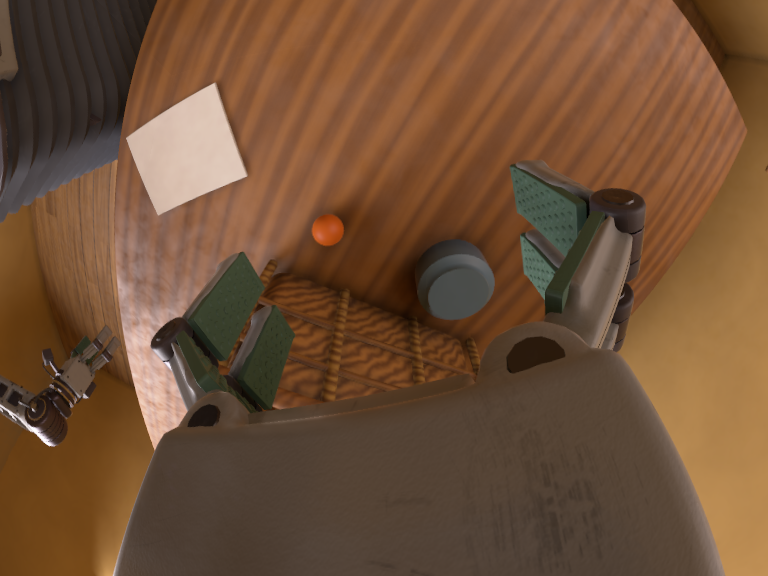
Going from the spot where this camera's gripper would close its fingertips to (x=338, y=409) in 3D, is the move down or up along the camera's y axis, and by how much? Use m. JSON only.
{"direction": "down", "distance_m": 0.031}

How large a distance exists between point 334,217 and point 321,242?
0.119 feet

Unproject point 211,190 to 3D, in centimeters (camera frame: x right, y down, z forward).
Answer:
(-24.3, -13.7, 38.3)

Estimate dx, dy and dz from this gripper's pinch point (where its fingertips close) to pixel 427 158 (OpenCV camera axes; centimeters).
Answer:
(5.3, -15.2, 24.2)

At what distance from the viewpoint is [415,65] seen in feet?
1.00

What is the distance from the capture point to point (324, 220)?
1.269 feet

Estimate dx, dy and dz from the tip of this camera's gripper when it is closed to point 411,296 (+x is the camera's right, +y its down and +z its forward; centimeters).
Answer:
(4.2, 2.5, 36.1)

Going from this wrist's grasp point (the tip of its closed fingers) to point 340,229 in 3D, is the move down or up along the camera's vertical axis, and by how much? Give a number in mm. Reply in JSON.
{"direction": "up", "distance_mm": 63}

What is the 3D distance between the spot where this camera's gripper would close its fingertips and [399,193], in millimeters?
292

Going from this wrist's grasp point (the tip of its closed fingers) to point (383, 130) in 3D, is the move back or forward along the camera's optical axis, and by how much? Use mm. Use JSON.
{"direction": "forward", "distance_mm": 222}

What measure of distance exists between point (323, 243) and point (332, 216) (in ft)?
0.12

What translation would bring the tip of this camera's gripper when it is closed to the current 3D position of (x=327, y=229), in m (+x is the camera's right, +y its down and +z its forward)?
(-0.072, -0.062, 0.257)

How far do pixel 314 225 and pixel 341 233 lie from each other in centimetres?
3.7

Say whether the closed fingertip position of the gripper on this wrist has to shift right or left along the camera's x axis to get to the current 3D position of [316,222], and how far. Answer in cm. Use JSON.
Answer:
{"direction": "left", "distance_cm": 8.8}

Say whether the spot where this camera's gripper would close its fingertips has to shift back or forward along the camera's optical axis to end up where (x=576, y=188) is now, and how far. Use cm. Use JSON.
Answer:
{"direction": "back", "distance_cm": 5.5}

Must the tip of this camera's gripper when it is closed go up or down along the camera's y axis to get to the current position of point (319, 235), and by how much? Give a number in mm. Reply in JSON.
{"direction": "up", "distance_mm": 55}

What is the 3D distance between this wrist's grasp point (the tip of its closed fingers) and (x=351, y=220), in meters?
0.30

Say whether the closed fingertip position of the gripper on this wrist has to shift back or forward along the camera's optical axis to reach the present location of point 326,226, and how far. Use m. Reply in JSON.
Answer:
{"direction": "forward", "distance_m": 0.257}

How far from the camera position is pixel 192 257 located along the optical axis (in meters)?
0.45

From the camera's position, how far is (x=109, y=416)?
1670 mm
